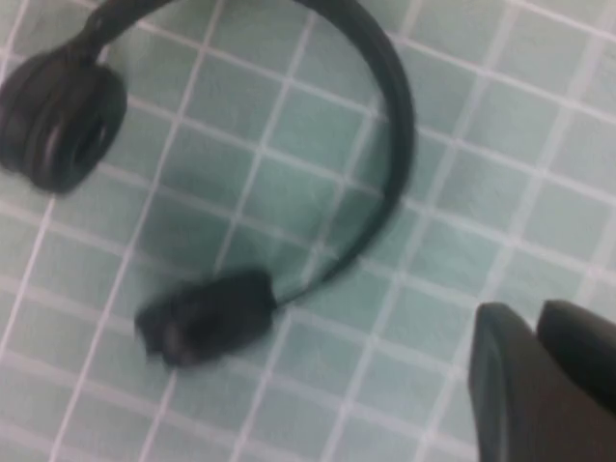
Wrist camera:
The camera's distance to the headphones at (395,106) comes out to 13 inches.
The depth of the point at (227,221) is 13 inches.
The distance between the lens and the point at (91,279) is 13 inches.
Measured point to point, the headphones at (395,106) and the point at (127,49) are 6 inches apart.
